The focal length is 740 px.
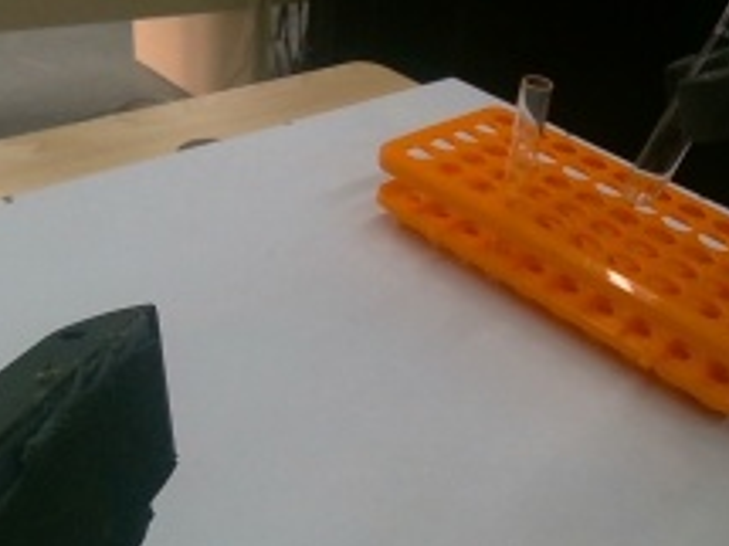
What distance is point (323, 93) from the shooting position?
2.140 ft

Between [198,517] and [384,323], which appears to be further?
[384,323]

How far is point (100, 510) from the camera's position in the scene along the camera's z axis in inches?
3.06

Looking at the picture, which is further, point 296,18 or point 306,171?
point 296,18

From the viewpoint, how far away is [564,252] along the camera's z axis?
361 millimetres

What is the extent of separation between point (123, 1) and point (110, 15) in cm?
4.1

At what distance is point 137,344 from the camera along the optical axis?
0.086 m

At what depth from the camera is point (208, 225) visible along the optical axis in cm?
42.5

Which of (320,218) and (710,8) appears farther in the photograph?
(710,8)

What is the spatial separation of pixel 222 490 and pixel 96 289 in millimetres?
137

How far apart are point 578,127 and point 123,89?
1397mm

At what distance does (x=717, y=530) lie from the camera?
284 mm

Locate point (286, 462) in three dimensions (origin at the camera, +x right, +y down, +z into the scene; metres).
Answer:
(-0.030, 0.075, 0.292)

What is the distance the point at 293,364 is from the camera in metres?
0.339

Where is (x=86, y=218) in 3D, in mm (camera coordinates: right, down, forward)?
(-148, -28, 416)

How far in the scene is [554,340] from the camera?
0.376m

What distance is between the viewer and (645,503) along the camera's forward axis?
11.51 inches

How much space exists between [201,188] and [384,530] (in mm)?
261

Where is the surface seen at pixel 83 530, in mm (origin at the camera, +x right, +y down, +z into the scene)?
(-28, 26, 75)

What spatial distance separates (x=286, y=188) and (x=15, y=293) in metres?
0.172

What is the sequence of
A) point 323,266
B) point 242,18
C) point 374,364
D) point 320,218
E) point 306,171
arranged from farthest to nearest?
point 242,18
point 306,171
point 320,218
point 323,266
point 374,364

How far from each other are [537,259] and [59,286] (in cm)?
24.0

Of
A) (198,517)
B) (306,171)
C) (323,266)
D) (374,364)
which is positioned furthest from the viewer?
(306,171)
